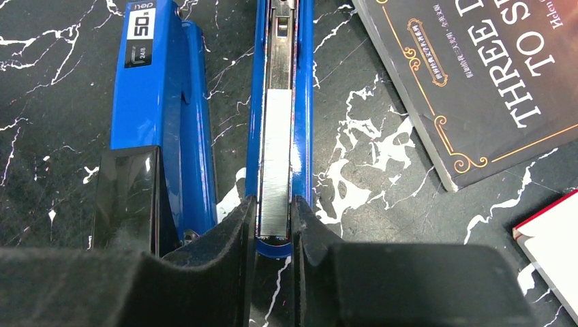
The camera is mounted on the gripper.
Looking at this frame, how far are the fingertips from the book at [478, 54]?
About 13.2cm.
